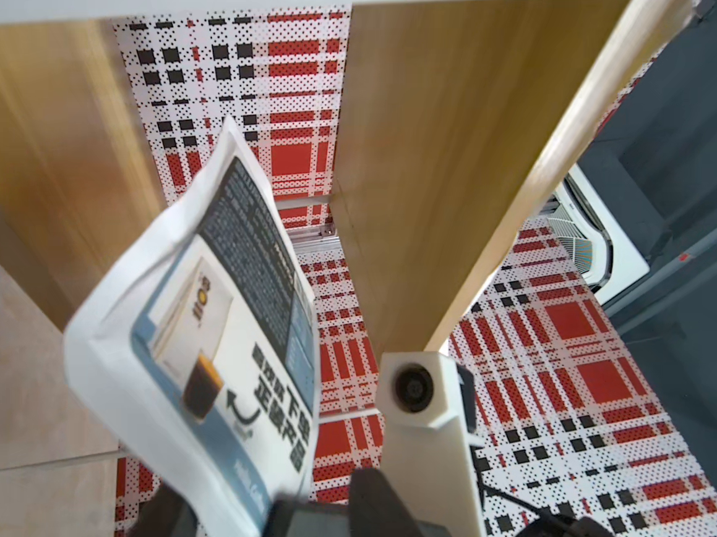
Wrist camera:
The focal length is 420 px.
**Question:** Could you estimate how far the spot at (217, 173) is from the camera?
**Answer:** 11.8 centimetres or so.

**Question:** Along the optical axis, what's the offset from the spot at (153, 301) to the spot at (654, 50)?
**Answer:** Roughly 4.6 centimetres.

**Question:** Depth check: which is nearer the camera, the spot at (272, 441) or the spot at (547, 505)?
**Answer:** The spot at (272, 441) is the nearer one.

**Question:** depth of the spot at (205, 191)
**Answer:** The camera is 10.8 centimetres from the spot at (205, 191).

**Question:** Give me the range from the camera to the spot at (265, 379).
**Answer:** It's roughly 11.1 centimetres from the lens.

